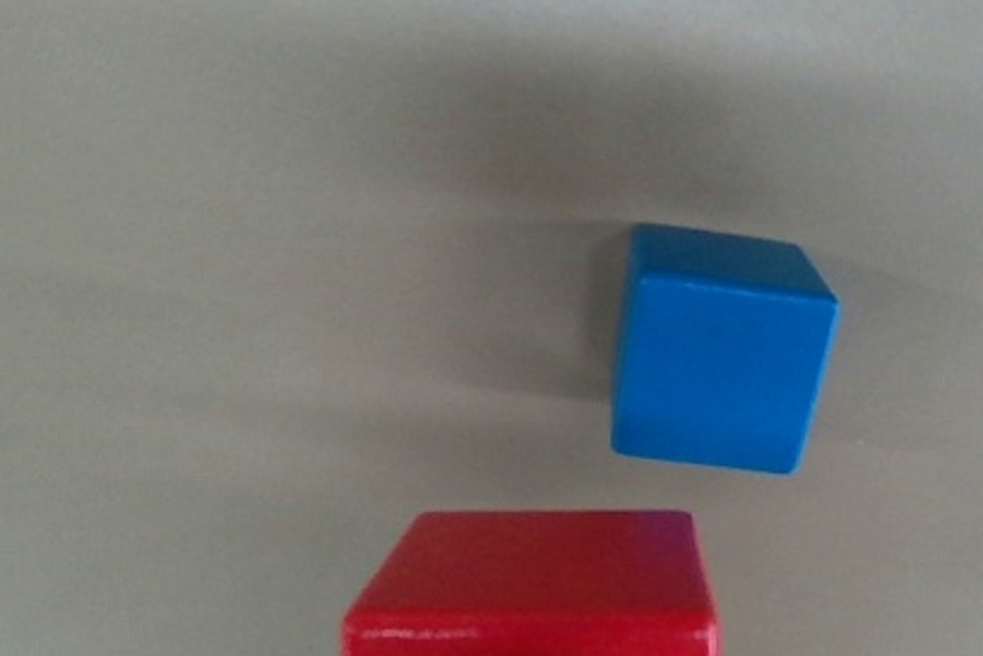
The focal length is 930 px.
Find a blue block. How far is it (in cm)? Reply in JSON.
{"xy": [719, 347], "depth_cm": 22.5}
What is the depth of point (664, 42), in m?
0.24
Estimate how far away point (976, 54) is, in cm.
24.2
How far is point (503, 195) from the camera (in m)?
0.26
